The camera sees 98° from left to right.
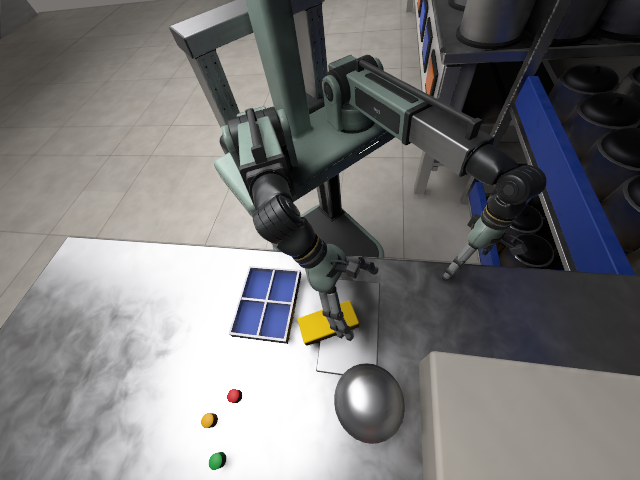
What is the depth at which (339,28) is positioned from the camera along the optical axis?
11.690ft

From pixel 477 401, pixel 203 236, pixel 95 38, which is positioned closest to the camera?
pixel 477 401

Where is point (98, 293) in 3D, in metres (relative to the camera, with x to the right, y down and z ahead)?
(-0.623, 0.151, 0.785)

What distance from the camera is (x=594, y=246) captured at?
2.470ft

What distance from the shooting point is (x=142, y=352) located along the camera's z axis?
0.680 m

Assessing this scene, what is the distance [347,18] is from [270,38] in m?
3.904

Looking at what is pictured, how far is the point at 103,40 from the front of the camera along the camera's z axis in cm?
429.3

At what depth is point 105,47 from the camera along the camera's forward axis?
4.132 meters

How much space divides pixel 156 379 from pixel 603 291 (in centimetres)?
103.9

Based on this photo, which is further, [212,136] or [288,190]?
[212,136]

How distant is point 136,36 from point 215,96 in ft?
16.385

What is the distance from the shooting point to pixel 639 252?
74.1cm

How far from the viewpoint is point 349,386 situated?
1.720 feet

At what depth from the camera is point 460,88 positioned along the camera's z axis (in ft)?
4.453

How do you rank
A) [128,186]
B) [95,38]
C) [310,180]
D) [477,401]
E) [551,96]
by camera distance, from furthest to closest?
[95,38] > [128,186] > [551,96] > [310,180] > [477,401]

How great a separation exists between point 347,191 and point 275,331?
5.105ft

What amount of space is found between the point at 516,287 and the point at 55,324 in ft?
3.880

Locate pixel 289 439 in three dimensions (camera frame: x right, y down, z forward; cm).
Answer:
(-6.0, 39.4, 55.2)

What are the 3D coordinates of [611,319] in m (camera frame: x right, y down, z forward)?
(0.626, 0.171, 0.600)

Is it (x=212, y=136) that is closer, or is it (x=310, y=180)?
(x=310, y=180)

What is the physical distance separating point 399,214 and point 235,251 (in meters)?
1.368

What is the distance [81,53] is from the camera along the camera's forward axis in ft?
13.500

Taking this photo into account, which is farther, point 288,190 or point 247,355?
point 247,355
